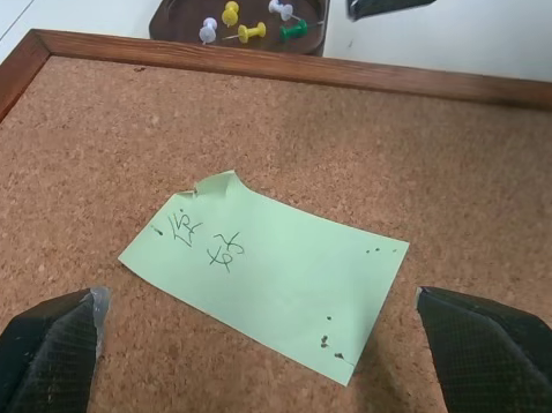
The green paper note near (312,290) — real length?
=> 76 millimeters
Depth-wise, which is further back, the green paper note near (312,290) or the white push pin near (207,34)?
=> The white push pin
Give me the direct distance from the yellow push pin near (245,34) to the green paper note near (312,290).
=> 143 millimeters
